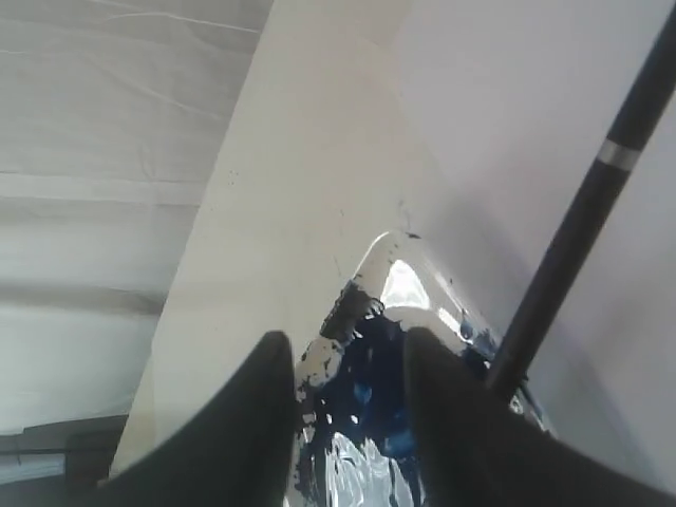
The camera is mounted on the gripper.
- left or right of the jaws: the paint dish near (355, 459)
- Right!
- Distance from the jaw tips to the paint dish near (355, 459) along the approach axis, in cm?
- Roughly 14.1cm.
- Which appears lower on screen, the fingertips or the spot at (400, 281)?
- The fingertips.
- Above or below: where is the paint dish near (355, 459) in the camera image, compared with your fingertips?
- Below.
